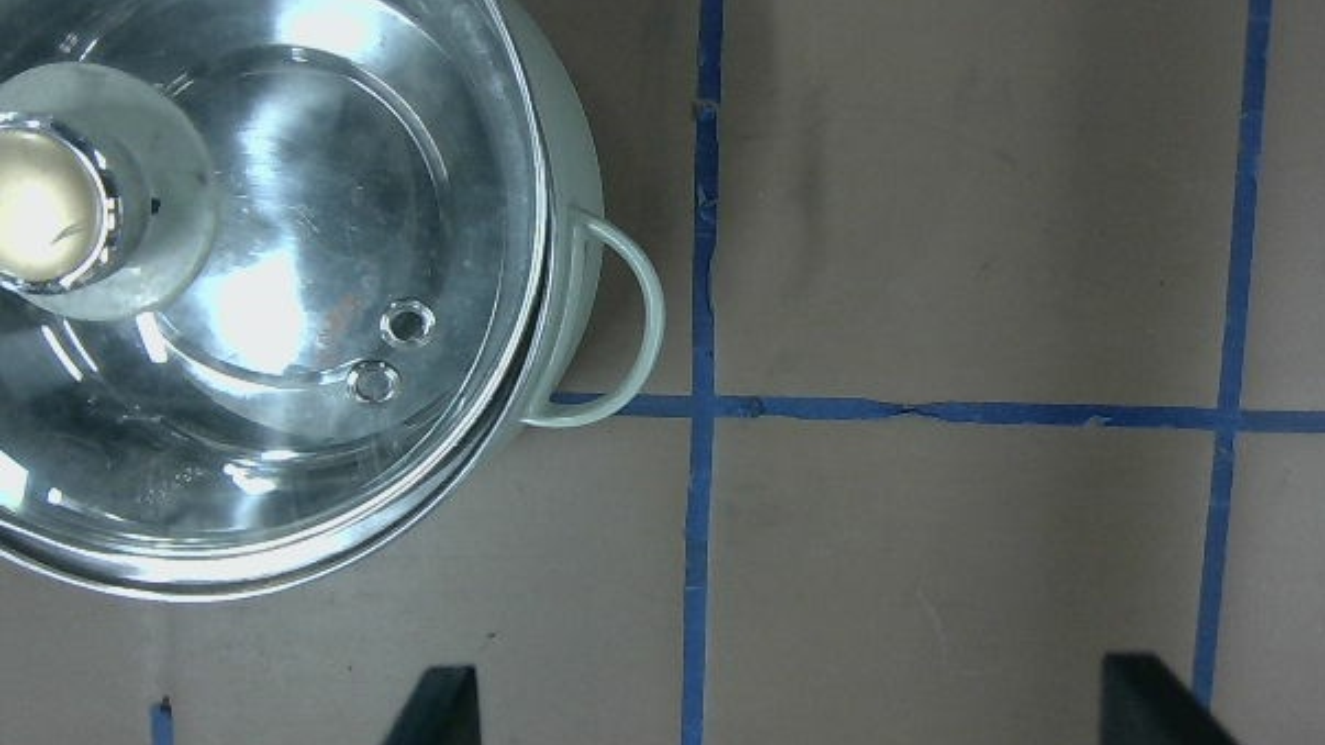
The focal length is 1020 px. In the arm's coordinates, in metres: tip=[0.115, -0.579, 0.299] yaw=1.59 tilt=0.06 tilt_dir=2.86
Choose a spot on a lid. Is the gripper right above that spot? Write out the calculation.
Lid: pixel (275, 170)
Spot straight below the gripper: (729, 414)
Offset right in the picture ~ -0.181 m
Offset up in the picture ~ 0.108 m
Picture right, in the arm's axes = (cos(yaw), sin(yaw)) = (cos(1.59), sin(1.59)) = (-0.019, 1.000)
Picture up, in the arm's axes = (-sin(yaw), cos(yaw)) = (-1.000, -0.019)
Move = offset right * picture right + offset up * picture up = -0.181 * (-0.019, 1.000) + 0.108 * (-1.000, -0.019) = (-0.105, -0.183) m
Goal = tip + move = (0.115, -0.579) + (-0.105, -0.183) = (0.010, -0.762) m
Distance to move = sqrt((-0.105)**2 + (-0.183)**2) = 0.211 m
Lined up (within 0.02 m)? 0.211 >= 0.02, so no
